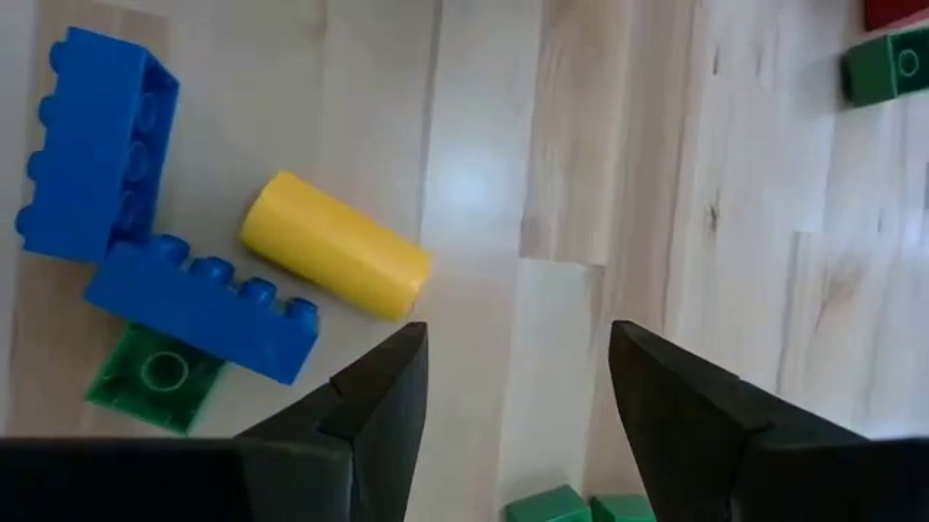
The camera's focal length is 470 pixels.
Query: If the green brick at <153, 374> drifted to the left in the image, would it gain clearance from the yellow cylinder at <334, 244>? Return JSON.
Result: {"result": "yes"}
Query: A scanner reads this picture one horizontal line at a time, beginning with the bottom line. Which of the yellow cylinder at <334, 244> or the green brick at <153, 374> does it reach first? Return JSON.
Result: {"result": "the green brick"}
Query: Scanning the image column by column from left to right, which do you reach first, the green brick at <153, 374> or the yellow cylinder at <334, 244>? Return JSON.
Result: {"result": "the green brick"}
